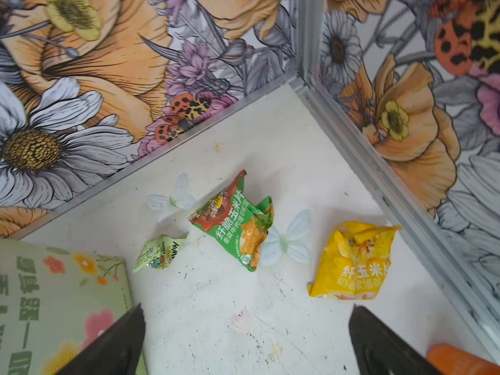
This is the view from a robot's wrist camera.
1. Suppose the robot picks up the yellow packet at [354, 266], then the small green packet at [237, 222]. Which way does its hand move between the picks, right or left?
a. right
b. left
b
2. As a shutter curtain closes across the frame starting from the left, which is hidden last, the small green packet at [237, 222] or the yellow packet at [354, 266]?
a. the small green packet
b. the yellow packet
b
